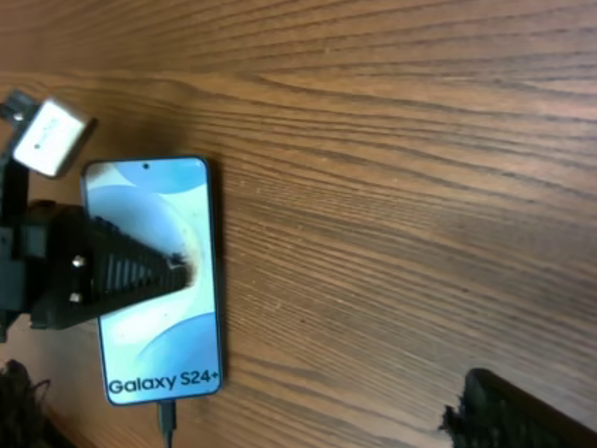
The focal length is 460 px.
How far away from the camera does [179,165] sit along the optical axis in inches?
10.75

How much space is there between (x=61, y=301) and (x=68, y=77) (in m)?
0.230

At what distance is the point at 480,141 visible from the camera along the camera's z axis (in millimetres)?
204

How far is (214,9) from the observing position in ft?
0.907

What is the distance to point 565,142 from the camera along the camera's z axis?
0.614 feet

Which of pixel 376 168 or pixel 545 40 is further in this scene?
pixel 376 168

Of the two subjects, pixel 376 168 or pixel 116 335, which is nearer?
pixel 376 168

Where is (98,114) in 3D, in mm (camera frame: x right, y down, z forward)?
(-162, -89, 358)

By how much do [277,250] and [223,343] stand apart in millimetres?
84

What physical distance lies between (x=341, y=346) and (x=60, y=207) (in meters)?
0.177

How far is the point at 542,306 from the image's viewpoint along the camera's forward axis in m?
0.199

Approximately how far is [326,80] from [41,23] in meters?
0.305

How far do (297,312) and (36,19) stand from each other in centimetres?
35.9

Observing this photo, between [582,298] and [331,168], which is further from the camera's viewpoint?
[331,168]

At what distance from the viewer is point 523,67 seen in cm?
19.1

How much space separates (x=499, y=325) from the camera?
20.9 centimetres

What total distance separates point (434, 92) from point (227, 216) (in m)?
0.143

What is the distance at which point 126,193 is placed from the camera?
10.50 inches

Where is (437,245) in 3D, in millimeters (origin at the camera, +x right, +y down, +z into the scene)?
(64, 10, 220)

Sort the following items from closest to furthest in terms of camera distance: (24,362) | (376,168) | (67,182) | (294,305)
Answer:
(376,168), (294,305), (67,182), (24,362)

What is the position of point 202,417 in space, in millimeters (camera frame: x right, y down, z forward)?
(-71, 141, 331)

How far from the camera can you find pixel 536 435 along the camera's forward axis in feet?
0.240

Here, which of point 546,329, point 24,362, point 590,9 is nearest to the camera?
point 590,9
